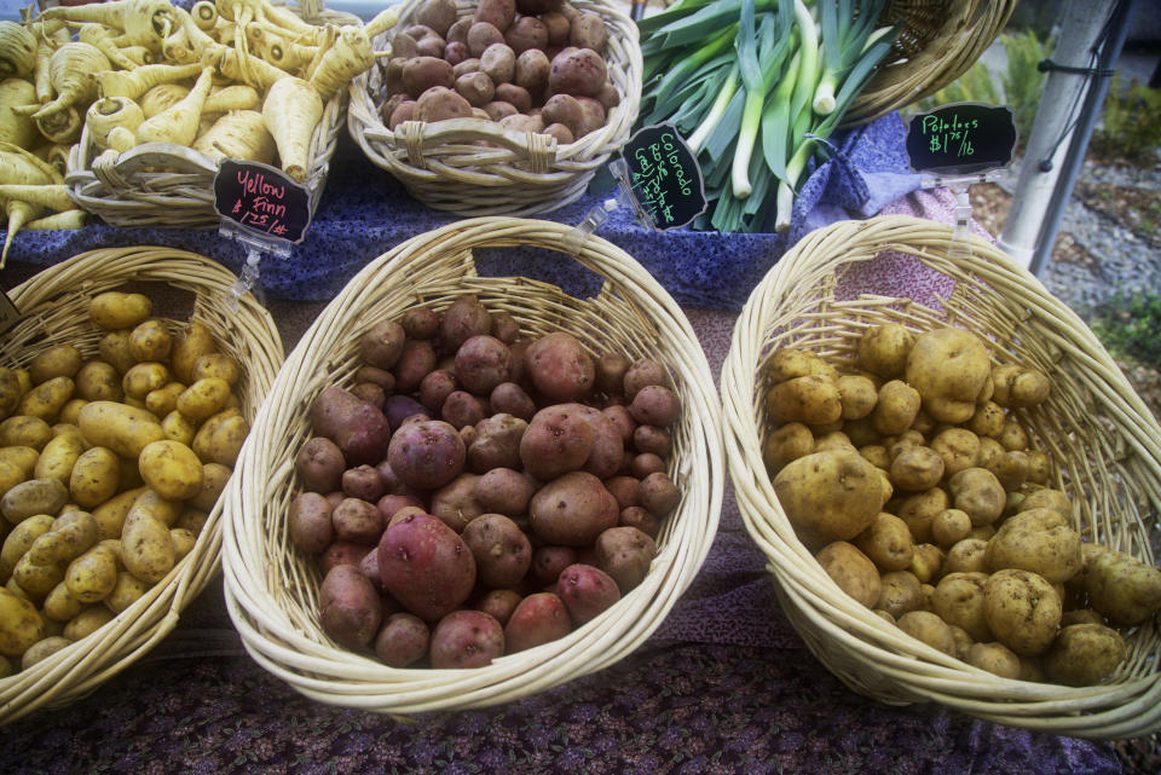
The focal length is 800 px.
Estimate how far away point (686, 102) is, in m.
1.008
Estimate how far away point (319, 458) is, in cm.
67.5
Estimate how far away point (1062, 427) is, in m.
0.781
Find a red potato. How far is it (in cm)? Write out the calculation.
Position in the image: (426, 566)
Edge pixels: (398, 521), (454, 608)
Span in pixels = sqrt((454 - 398)**2 + (608 - 521)**2) = 103 px
True span ~ 7.5 cm
Depth = focal length * true span / span in pixels = 800 * 7.5 / 103 = 58.3 cm
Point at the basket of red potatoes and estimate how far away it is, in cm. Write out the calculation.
Position in the image: (473, 479)
Edge pixels: (255, 657), (676, 308)
Span in pixels = sqrt((676 - 255)**2 + (657 - 308)**2) = 547 px
True span ~ 45.2 cm
Depth = focal length * true span / span in pixels = 800 * 45.2 / 547 = 66.1 cm
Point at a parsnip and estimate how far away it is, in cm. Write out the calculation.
Position in the image: (293, 122)
Edge pixels: (290, 76), (295, 179)
Span in pixels = sqrt((295 - 290)**2 + (179 - 76)**2) = 103 px
True span ~ 11.1 cm
Depth = focal length * true span / span in pixels = 800 * 11.1 / 103 = 86.2 cm
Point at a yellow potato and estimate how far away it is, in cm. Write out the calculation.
Position in the image: (119, 427)
Edge pixels: (78, 417), (163, 437)
Span in pixels = sqrt((163 - 78)**2 + (437 - 417)**2) = 87 px
True span ~ 8.1 cm
Depth = focal length * true span / span in pixels = 800 * 8.1 / 87 = 74.5 cm
